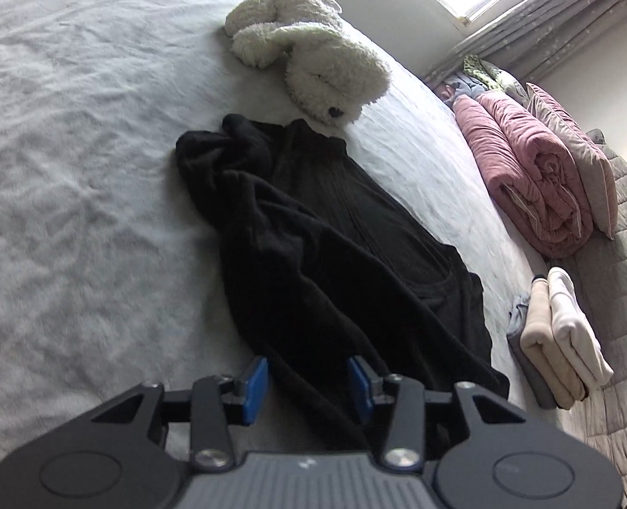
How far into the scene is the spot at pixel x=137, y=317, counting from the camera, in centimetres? 14.5
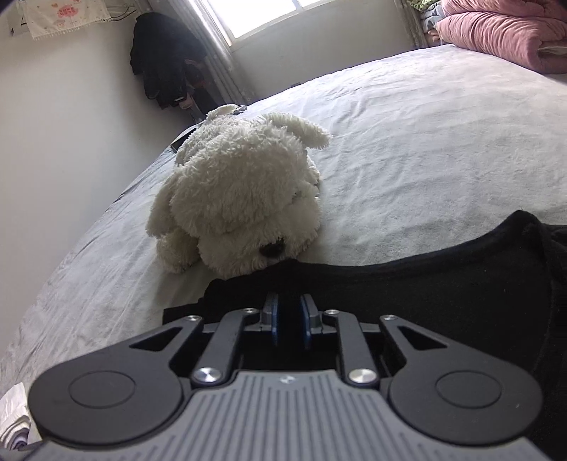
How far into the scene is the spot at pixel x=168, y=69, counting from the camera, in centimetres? 162.0
